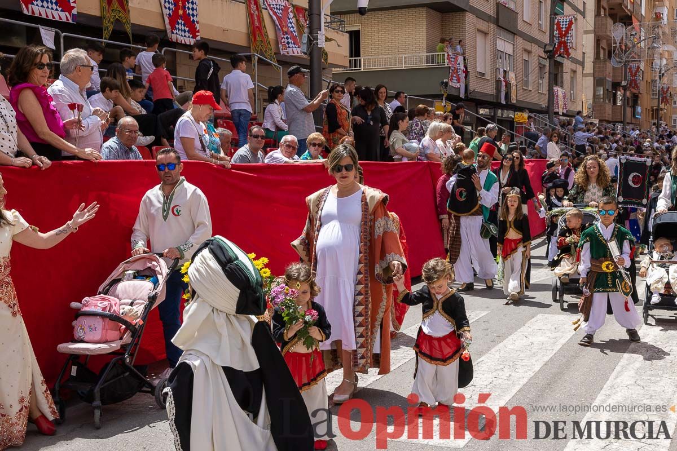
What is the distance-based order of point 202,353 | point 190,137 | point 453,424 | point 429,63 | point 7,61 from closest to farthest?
1. point 202,353
2. point 453,424
3. point 190,137
4. point 7,61
5. point 429,63

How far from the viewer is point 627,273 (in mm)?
8414

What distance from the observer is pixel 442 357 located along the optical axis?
591 centimetres

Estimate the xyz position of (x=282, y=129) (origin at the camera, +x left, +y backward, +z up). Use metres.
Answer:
(0.99, -12.73, 1.69)

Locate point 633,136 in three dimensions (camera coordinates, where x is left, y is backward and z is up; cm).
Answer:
(-1828, -4478, 553)

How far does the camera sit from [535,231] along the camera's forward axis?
17703mm

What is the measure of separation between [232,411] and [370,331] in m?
2.43

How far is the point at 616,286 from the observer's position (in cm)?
802

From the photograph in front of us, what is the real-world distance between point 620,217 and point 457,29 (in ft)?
62.4

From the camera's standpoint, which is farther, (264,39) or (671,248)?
(264,39)

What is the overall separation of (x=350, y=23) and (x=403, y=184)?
20.5 metres

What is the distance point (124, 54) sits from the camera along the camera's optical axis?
1156 centimetres

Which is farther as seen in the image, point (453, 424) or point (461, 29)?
point (461, 29)

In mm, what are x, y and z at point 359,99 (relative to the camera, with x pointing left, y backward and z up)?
(-371, -13039, 2272)

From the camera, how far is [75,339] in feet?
19.3

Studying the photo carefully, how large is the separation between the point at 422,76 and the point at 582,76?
2765 centimetres

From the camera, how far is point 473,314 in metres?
9.52

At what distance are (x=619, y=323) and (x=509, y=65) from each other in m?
28.7

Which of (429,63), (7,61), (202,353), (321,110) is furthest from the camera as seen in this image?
(429,63)

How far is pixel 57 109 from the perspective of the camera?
7008 mm

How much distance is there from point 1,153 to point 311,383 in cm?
310

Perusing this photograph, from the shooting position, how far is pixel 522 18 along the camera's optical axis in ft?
120
